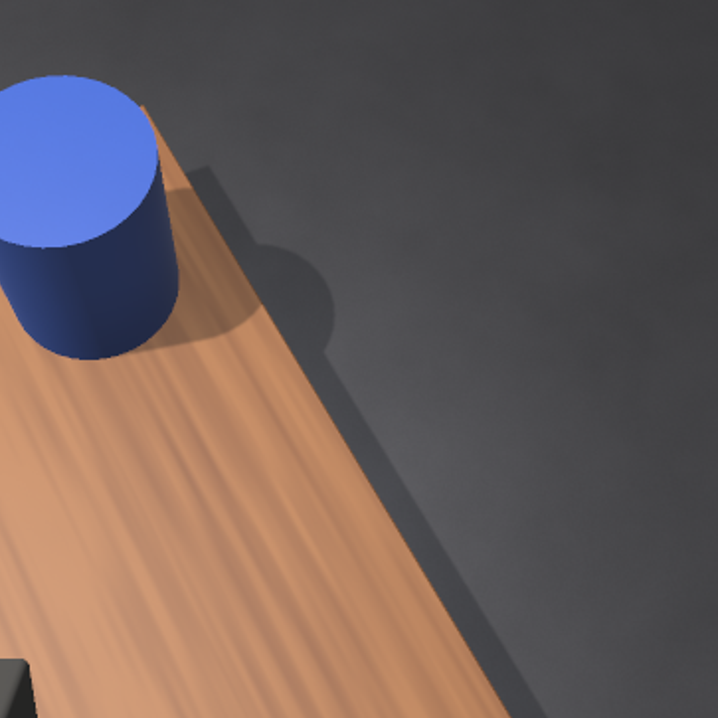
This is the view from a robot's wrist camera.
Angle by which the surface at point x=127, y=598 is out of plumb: 90°
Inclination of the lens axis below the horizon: 67°
